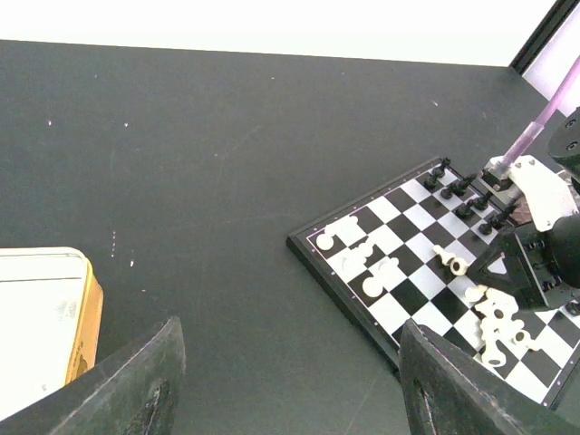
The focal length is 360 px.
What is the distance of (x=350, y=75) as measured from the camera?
0.640 metres

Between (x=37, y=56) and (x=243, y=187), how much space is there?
1.205ft

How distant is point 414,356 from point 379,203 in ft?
1.186

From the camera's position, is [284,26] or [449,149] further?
[284,26]

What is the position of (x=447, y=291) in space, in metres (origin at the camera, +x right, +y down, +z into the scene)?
(0.165, 0.075, 0.374)

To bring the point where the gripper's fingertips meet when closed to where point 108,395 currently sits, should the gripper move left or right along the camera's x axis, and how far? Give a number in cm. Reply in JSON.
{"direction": "left", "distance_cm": 3.1}

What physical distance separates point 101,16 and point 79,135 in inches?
9.83

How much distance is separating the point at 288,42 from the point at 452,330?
22.28 inches

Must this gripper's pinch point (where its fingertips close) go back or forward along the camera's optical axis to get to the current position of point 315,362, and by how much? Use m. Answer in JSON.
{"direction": "forward", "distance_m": 0.223}

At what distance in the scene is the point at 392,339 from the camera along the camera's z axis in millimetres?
329

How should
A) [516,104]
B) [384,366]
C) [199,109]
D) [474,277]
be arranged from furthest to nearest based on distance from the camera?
[516,104]
[199,109]
[474,277]
[384,366]

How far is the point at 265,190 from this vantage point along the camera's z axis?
429mm

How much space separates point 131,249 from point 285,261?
15.4 centimetres

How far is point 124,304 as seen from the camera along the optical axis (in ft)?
1.034

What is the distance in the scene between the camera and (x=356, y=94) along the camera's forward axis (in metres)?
0.605

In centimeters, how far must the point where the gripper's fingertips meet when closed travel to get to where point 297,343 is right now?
24.3

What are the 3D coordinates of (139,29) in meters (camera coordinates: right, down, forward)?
(-0.250, -0.312, 0.576)

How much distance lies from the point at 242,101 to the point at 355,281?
0.322 meters

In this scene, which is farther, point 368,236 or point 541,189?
point 368,236

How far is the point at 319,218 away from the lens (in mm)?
401

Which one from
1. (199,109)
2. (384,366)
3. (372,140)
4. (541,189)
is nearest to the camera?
(541,189)

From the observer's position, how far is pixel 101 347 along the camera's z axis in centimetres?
29.1

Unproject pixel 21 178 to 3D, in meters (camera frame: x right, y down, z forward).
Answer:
(-0.287, -0.044, 0.372)

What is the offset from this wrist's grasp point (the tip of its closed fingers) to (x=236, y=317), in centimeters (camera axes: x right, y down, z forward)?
(-5.1, 5.7, 23.3)

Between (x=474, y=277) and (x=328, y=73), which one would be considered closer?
(x=474, y=277)

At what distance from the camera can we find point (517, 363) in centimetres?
34.0

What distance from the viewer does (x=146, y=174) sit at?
1.342 ft
